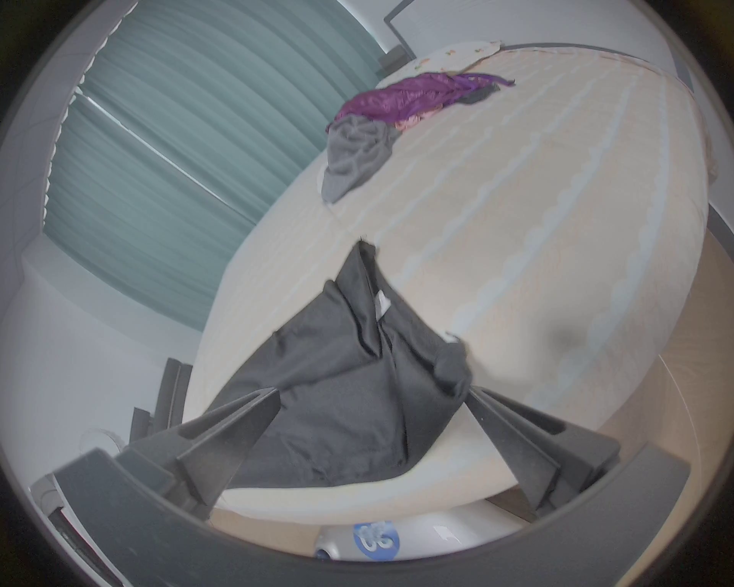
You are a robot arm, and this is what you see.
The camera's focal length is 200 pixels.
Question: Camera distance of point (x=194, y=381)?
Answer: Point (x=194, y=381) sits about 24.0 inches away.

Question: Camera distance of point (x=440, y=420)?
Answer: Point (x=440, y=420) sits about 4.3 inches away.

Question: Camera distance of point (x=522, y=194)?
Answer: Point (x=522, y=194) sits about 5.7 inches away.

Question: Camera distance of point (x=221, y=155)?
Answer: Point (x=221, y=155) sits about 41.9 inches away.

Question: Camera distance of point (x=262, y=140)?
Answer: Point (x=262, y=140) sits about 43.7 inches away.

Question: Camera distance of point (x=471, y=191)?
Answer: Point (x=471, y=191) sits about 7.4 inches away.

